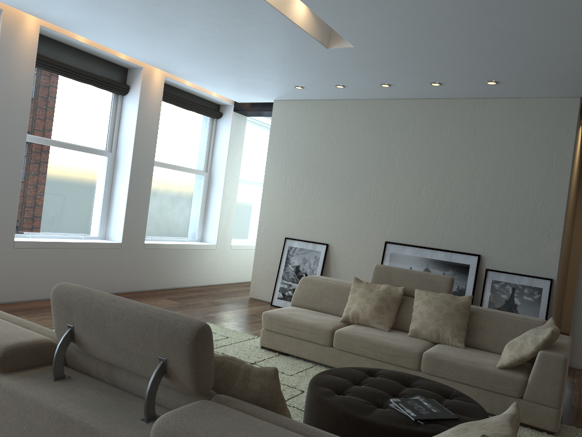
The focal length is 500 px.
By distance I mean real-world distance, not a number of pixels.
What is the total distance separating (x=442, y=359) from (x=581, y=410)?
1.40 metres

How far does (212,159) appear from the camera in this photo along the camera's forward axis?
8.48 m

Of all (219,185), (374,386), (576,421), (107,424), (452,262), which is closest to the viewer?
(107,424)

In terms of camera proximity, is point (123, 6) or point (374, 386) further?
point (123, 6)

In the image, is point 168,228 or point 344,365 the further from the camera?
point 168,228

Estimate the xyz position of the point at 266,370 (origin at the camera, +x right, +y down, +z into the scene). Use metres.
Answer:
(-0.08, 0.51, 1.70)

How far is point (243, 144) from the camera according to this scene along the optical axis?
341 inches

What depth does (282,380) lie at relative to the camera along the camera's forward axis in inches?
158

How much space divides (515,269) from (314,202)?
8.97 ft

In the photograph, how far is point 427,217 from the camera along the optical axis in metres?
6.28

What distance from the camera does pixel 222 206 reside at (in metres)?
8.36

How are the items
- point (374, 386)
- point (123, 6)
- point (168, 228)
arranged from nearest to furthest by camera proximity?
point (374, 386) → point (123, 6) → point (168, 228)

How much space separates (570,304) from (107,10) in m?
7.70

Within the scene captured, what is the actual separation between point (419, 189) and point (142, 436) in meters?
5.32

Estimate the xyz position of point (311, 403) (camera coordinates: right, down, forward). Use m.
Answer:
(0.11, 1.05, 2.85)

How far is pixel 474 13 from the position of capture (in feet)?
12.4

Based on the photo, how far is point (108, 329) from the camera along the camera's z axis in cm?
185

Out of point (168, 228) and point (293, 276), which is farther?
point (168, 228)

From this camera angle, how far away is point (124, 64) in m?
6.58

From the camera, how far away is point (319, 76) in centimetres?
600

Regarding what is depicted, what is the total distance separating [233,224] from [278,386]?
23.1 ft

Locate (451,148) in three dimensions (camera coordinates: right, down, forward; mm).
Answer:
(1969, -854, 6181)

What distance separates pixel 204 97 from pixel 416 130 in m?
3.48
